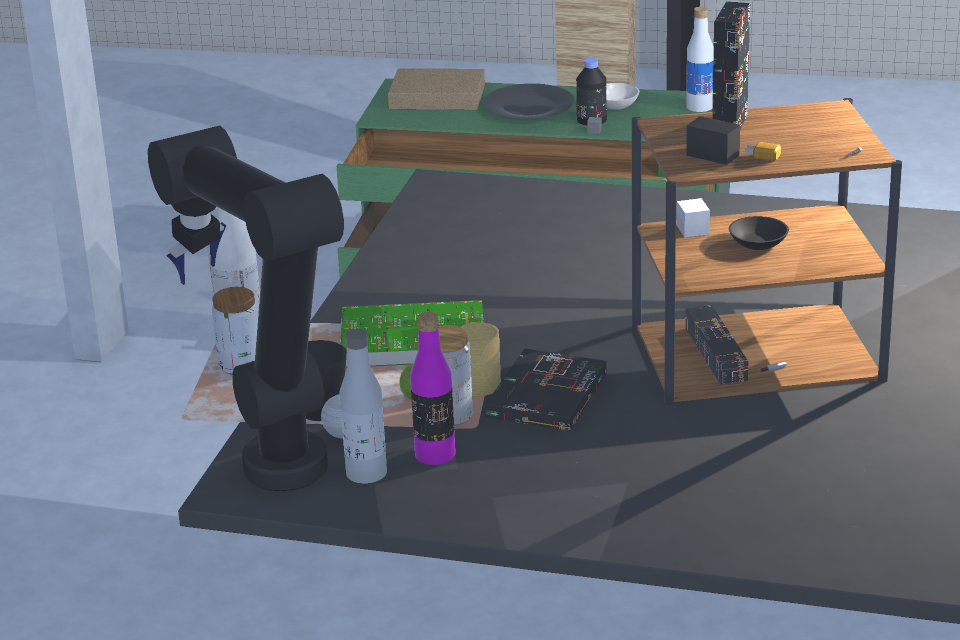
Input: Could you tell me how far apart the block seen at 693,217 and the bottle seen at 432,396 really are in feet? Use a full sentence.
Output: The block seen at 693,217 and the bottle seen at 432,396 are 1.8 feet apart.
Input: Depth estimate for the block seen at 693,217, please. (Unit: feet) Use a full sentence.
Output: The range from the camera to the block seen at 693,217 is 10.6 feet.
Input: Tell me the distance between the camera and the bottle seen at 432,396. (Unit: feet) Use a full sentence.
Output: The picture puts the bottle seen at 432,396 at a depth of 9.8 feet.
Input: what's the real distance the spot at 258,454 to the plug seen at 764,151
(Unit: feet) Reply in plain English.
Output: Straight-line distance, the spot at 258,454 to the plug seen at 764,151: 2.8 feet.
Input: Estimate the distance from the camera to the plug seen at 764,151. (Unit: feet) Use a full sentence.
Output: In camera coordinates, the plug seen at 764,151 has a depth of 10.0 feet.
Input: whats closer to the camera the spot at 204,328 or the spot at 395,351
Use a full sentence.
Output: Depth-wise, of the spot at 204,328 and the spot at 395,351, the nearer is the spot at 395,351.
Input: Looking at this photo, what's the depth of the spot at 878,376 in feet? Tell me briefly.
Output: The spot at 878,376 sits 10.5 feet from the camera.
